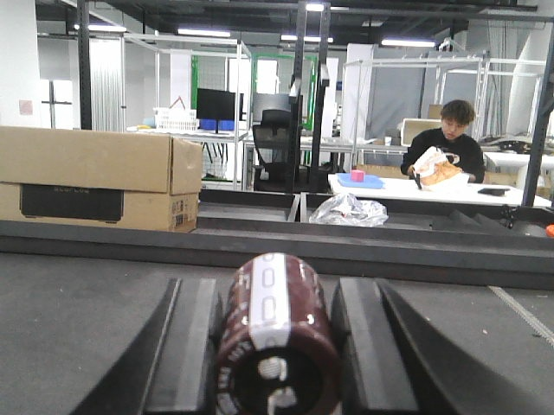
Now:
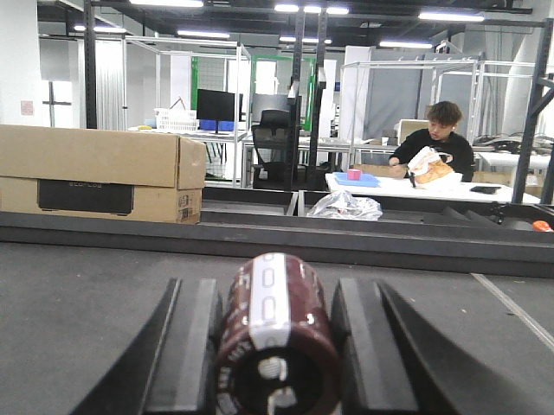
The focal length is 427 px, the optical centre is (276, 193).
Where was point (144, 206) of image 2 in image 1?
[134, 212]
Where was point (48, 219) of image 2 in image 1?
[31, 226]
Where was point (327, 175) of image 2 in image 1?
[330, 177]
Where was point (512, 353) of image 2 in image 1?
[543, 382]
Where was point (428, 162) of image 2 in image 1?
[434, 163]
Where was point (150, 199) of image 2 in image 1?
[141, 205]
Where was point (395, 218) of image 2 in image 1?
[401, 222]
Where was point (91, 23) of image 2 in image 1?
[85, 20]
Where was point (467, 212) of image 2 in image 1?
[476, 215]
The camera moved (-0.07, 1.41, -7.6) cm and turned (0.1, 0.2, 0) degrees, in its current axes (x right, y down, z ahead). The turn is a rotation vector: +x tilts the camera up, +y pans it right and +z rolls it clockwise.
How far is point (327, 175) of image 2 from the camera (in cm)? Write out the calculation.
Same point in image 1: (330, 177)
Lens distortion: small
Without the rotation = (330, 177) rotated by (-0.1, -0.2, 0) degrees = (328, 178)
Shift in y = 178 - 175 = 3 px, too small to triangulate
Depth by eye ≈ 227.8 cm
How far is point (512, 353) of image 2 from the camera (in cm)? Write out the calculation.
Same point in image 1: (543, 382)
Lens distortion: small
Without the rotation = (543, 382) rotated by (-0.1, -0.2, 0) degrees = (541, 382)
Shift in x = 541 - 512 = 29 px
Pixels from centre = 541 - 276 = 265 px
Depth = (focal length · move right - pixels from centre · move ahead) / shift = (427 · (-0.07) - 265 · (-7.6)) / 29 = (-29.89 - (-2014)) / 29 = 1984.11 / 29 = 68.4 cm
